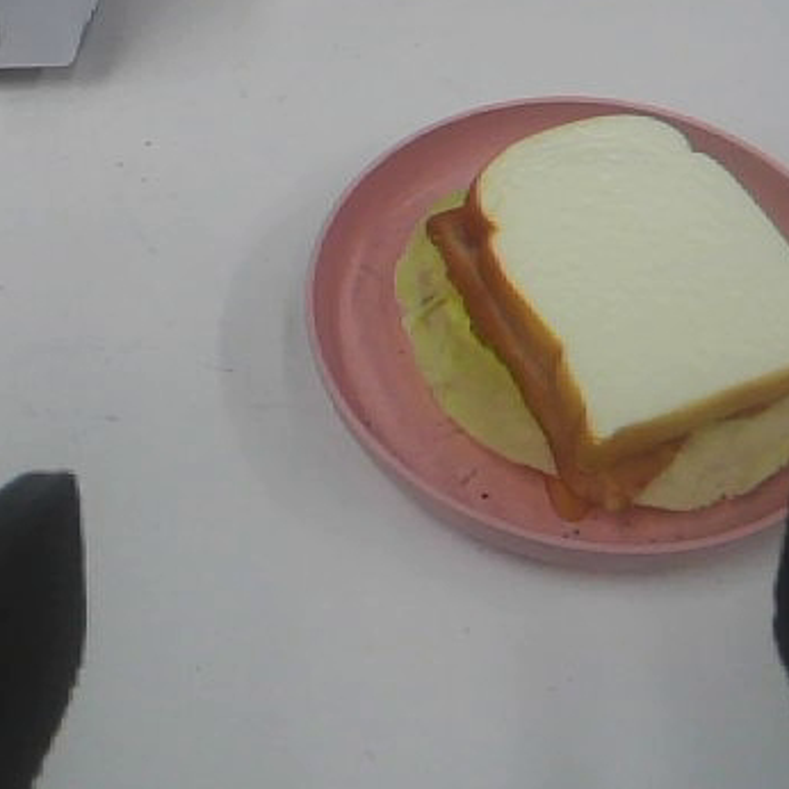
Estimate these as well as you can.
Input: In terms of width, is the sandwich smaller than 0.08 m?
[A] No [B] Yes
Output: A
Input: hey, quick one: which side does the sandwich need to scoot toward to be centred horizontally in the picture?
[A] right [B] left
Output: B
